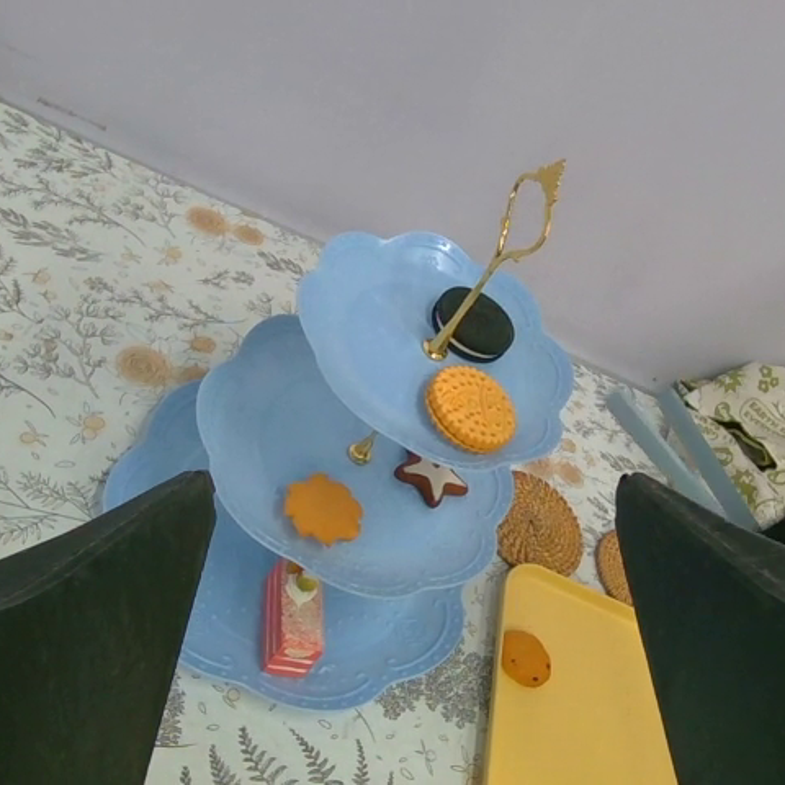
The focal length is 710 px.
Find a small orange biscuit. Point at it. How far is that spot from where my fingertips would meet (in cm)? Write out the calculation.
Where the fingertips would meet: pixel (416, 489), depth ≈ 14.9 cm
Small orange biscuit: pixel (468, 401), depth ≈ 34.2 cm
Ahead = object depth − fingertip depth = 34.2 − 14.9 = 19.3 cm
Right of the fingertips ≈ 2.2 cm
Down from the fingertips ≈ -1.8 cm
Total distance = √(ahead² + right² + down²) = √(19.3² + 2.2² + (-1.8)²) = 19.5 cm
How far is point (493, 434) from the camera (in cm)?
33.5
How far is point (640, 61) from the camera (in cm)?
60.9
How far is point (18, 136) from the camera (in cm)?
62.3
